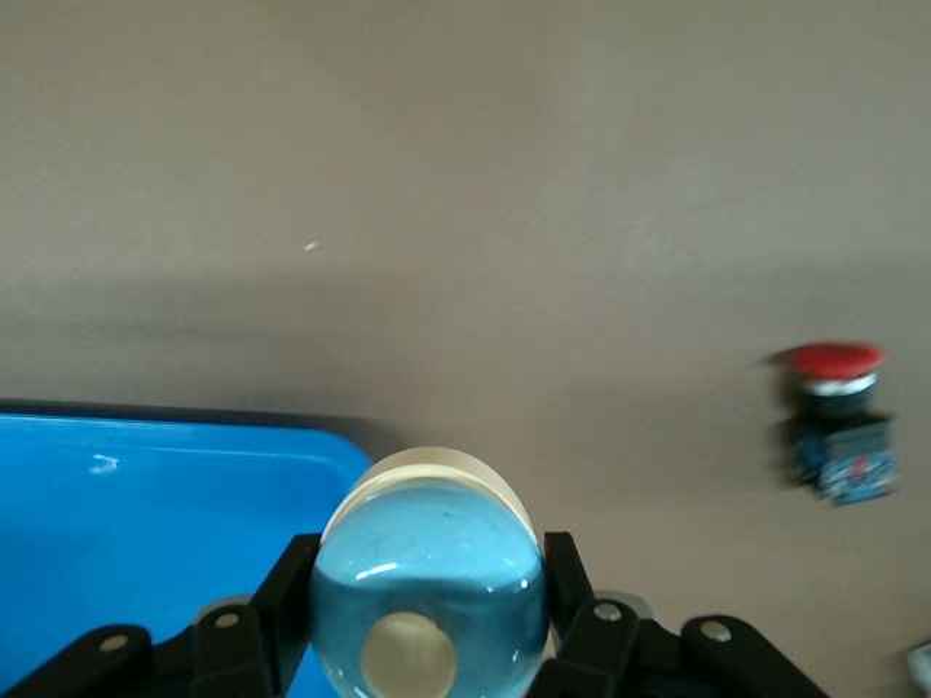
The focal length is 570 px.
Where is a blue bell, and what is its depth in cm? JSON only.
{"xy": [431, 588], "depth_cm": 12.1}
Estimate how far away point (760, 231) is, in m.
0.293
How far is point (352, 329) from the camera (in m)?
0.291
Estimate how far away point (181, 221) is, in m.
0.281
